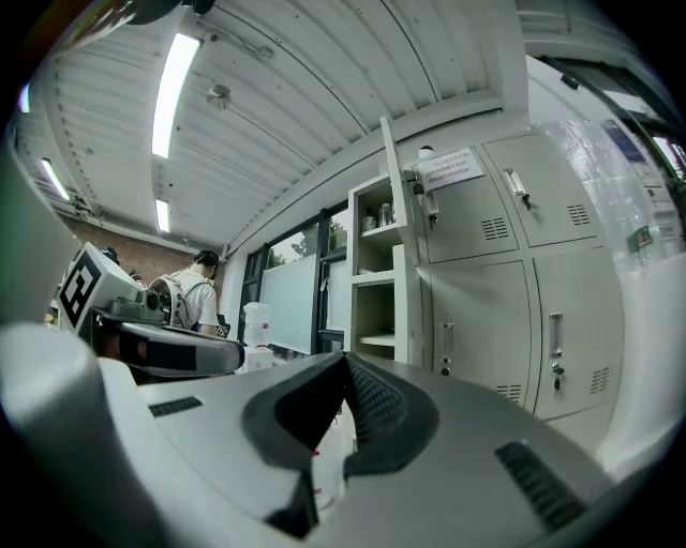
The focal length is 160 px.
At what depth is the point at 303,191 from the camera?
6.025 feet

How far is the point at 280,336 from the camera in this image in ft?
7.341

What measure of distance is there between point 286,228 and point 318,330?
5.946ft

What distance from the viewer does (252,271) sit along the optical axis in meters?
3.494

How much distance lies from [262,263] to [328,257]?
194.1 centimetres

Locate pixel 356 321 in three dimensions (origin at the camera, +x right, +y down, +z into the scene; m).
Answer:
(0.039, 0.185, 0.620)

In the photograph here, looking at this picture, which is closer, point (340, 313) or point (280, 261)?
point (340, 313)

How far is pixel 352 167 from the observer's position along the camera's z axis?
1.486m

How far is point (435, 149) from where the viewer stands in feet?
3.217

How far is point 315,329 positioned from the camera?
5.467 feet

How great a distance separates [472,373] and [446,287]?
24.4cm

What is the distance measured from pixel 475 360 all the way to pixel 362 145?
1798 mm

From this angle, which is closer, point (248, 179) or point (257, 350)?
point (257, 350)

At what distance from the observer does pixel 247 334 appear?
1488 millimetres

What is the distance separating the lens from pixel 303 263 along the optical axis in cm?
219.1

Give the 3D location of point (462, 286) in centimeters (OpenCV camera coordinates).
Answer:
(31.9, 3.2, 39.1)

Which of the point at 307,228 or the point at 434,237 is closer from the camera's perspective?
the point at 434,237
